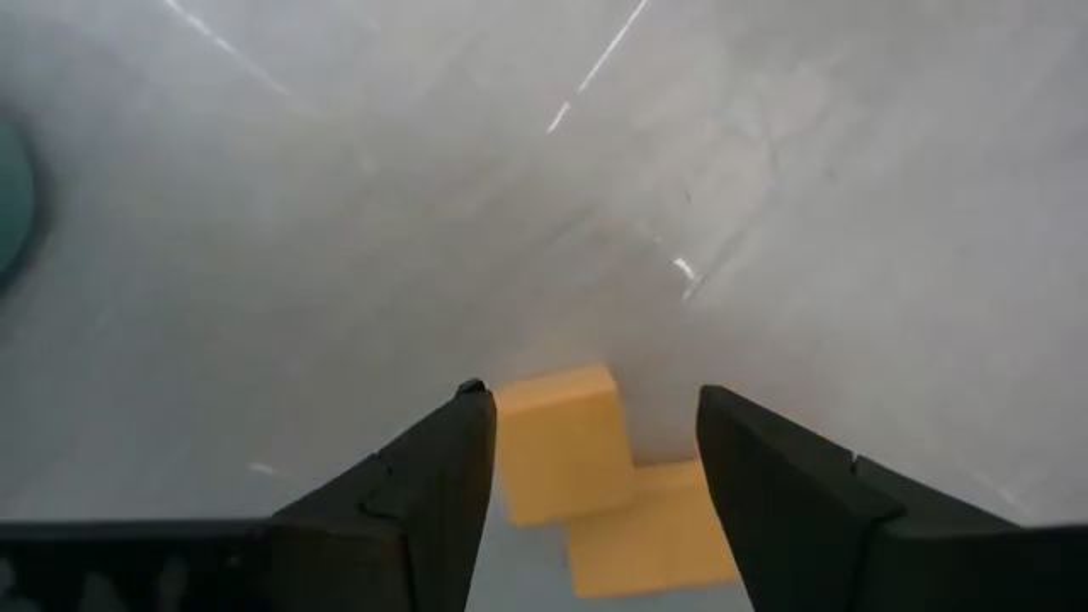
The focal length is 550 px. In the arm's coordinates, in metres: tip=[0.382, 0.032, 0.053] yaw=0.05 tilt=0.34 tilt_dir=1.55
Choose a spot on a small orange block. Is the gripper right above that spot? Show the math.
Small orange block: at (561, 441)
Spot straight below the gripper: (593, 397)
Gap right in the image ≈ -0.006 m
Gap up in the image ≈ -0.010 m
Image right, in the arm's axes = (cos(yaw), sin(yaw)) = (cos(0.05), sin(0.05)) = (0.999, 0.050)
Image up, in the arm's axes = (-sin(yaw), cos(yaw)) = (-0.050, 0.999)
Move = gap right × image right + gap up × image up = -0.006 × (0.999, 0.050) + (-0.010) × (-0.050, 0.999) = (-0.005, -0.010) m
Target = tip + move = (0.382, 0.032) + (-0.005, -0.010) = (0.377, 0.022) m
Distance to move = √((-0.005)² + (-0.010)²) = 0.011 m
Lined up (within 0.02 m)? 0.011 < 0.02, so yes
